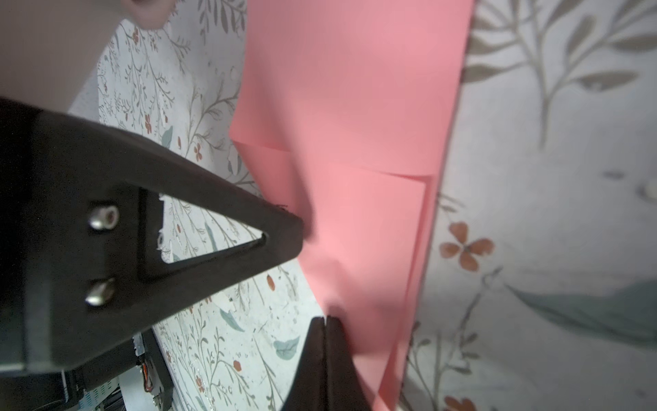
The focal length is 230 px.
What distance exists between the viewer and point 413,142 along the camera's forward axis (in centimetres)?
6.8

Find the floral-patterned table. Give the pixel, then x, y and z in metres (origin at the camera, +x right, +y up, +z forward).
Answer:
[533,213], at (0.049, -0.003, 0.054)

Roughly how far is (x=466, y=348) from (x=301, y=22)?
0.383 feet

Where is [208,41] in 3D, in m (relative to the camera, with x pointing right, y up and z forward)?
(-0.070, 0.088, 0.136)

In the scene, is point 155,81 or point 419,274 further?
point 155,81

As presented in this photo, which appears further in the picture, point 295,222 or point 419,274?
point 295,222

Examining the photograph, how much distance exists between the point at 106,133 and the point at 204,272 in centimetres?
4.7

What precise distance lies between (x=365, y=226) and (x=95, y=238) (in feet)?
0.264

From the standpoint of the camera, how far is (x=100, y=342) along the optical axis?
0.065m

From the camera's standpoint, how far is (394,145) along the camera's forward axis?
71 millimetres

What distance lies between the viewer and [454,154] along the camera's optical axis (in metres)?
0.063

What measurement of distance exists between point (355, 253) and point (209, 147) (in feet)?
0.395

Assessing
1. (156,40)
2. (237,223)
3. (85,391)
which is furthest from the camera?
(85,391)

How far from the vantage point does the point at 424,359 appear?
2.97 inches

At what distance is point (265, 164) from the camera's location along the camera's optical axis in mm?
115

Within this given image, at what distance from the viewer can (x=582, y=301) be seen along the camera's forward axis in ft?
0.166

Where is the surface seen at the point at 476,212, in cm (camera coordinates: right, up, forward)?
(4.0, -0.3, 6.1)

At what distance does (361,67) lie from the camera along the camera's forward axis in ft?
0.243

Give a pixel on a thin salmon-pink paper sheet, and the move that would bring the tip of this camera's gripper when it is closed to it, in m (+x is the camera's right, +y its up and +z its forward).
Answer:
(355, 106), offset (0.011, 0.080, -0.017)
